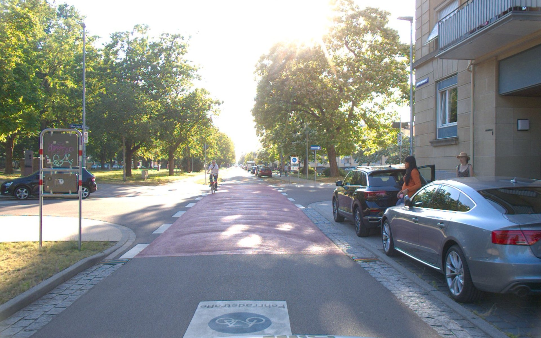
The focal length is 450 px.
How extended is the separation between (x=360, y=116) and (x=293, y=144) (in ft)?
44.9

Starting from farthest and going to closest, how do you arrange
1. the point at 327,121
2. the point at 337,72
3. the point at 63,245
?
the point at 327,121 → the point at 337,72 → the point at 63,245

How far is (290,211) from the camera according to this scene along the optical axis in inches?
614

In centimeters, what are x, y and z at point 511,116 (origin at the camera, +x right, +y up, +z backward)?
(697, 139, -1340)

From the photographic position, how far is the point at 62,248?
8576 millimetres

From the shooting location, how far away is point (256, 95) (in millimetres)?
41109

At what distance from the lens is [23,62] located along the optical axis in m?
35.5

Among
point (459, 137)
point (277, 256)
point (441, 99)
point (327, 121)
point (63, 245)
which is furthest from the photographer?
point (327, 121)

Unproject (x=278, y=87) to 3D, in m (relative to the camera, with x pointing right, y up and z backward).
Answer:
(0.32, 6.49, -39.48)

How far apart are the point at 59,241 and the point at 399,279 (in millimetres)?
7043

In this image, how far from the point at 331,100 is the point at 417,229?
32078mm

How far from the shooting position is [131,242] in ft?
32.4

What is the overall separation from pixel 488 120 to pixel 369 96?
30223 mm

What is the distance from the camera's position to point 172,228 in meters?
11.8

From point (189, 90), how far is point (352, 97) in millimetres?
18668

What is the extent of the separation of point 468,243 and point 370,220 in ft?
15.5

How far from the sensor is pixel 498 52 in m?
12.9

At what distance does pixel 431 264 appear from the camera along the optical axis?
6298mm

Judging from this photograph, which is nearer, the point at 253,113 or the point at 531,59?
the point at 531,59

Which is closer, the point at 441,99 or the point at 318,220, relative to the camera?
the point at 318,220

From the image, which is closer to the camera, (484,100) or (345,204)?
(345,204)

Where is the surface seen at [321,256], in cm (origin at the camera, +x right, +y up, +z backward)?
(83, -153, -815)

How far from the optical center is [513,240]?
463cm
